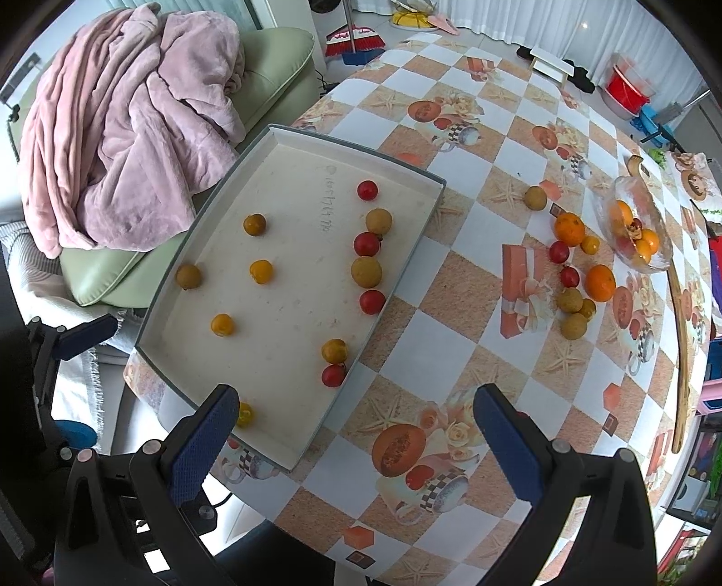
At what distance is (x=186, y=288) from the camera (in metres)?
0.247

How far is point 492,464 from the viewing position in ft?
0.647

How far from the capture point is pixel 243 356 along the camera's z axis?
0.240 meters

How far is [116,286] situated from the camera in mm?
496

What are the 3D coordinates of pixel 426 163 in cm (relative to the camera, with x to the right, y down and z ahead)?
(7.2, -14.4, 28.1)

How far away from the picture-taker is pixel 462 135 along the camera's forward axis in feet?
0.947

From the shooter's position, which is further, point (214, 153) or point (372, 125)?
point (214, 153)

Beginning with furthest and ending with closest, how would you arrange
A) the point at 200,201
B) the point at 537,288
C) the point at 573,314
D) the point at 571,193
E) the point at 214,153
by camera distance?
1. the point at 200,201
2. the point at 214,153
3. the point at 571,193
4. the point at 537,288
5. the point at 573,314

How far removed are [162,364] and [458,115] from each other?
0.459 meters

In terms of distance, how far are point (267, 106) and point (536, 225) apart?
0.709 metres

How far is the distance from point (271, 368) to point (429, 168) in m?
0.261

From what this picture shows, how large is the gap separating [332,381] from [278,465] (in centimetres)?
8.4

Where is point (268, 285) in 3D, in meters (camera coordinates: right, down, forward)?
(-0.087, -0.008, 0.253)

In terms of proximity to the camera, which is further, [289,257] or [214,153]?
[214,153]

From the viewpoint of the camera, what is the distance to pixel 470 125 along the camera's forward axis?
0.960 ft

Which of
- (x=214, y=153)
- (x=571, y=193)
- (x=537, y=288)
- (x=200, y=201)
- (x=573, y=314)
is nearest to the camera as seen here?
(x=573, y=314)

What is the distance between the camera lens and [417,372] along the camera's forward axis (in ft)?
0.747

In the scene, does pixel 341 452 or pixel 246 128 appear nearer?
pixel 341 452

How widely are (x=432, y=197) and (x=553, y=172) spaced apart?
0.180 m

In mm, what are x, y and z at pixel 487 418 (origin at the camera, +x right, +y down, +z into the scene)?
(48, 47, 90)

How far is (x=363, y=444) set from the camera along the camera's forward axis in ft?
0.708

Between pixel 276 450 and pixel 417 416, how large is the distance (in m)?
0.126

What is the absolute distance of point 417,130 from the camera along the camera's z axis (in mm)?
296
